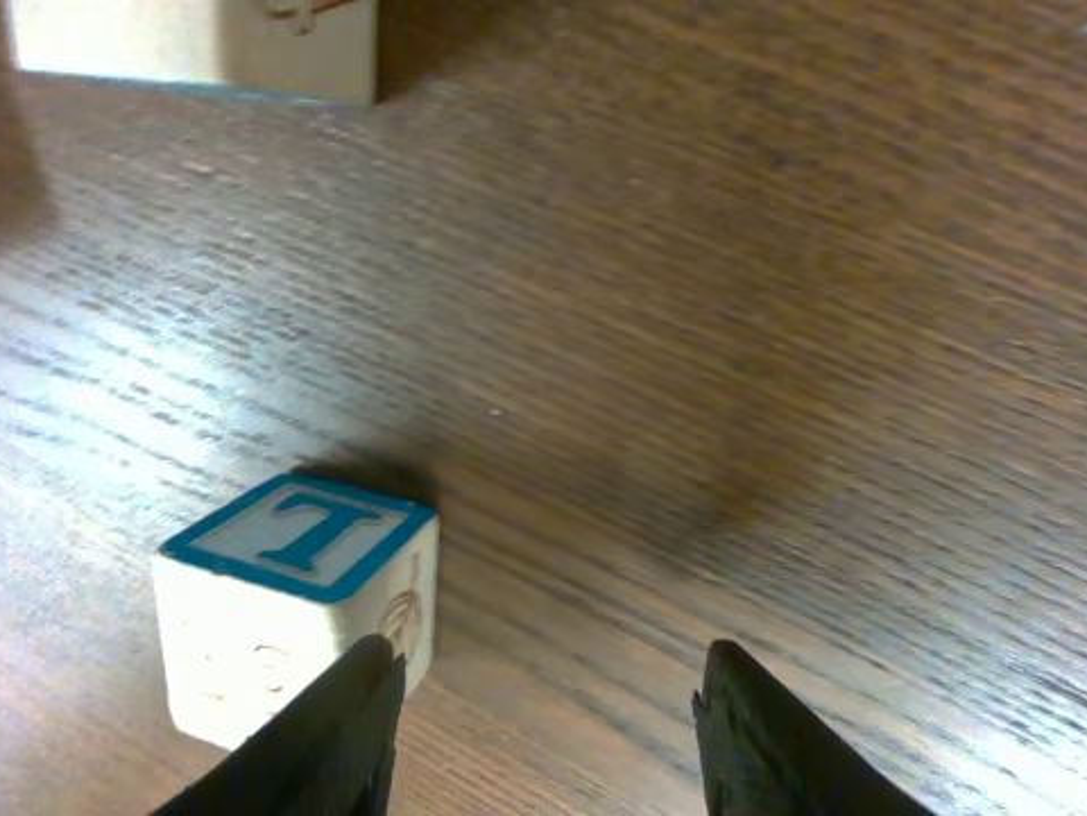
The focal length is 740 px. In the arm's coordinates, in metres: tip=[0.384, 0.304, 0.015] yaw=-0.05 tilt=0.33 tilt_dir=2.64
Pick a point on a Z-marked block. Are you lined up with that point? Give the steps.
Z-marked block: at (297, 574)
Where the gripper would land: (585, 593)
Gap right in the picture ≈ -0.033 m
Gap up in the picture ≈ 0.010 m
Picture right, in the arm's axes = (cos(yaw), sin(yaw)) = (cos(-0.05), sin(-0.05)) = (0.999, -0.050)
Picture up, in the arm's axes = (-sin(yaw), cos(yaw)) = (0.050, 0.999)
Move = gap right × picture right + gap up × picture up = -0.033 × (0.999, -0.050) + 0.010 × (0.050, 0.999) = (-0.032, 0.012) m
New position = tip + move = (0.384, 0.304) + (-0.032, 0.012) = (0.352, 0.316) m
Length of the move = √((-0.032)² + 0.012²) = 0.034 m
Lined up (within 0.02 m)? 0.034 ≥ 0.02, so no
